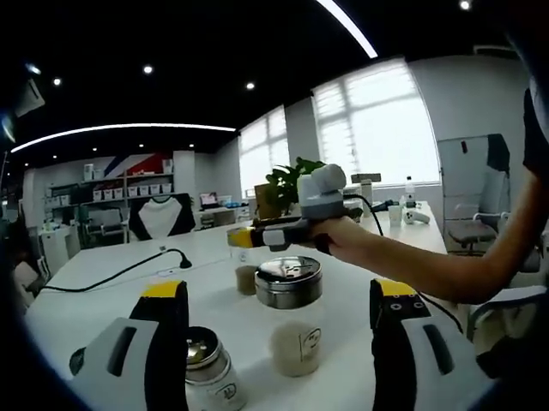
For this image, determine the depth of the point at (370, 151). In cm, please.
212.0 cm.
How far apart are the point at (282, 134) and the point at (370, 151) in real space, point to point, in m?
1.720 m.
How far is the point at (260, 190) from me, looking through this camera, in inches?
45.3 in.
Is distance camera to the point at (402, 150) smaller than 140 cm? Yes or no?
No.
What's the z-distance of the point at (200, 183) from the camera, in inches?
190.9 in.
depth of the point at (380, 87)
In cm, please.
179.9 cm.
